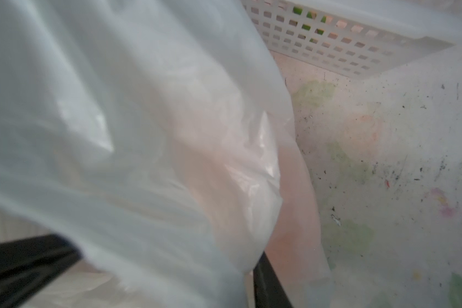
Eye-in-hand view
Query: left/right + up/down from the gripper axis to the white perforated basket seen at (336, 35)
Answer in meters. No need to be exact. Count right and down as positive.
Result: [0.08, -0.10]
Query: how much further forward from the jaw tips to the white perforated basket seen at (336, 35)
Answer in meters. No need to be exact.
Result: 0.10
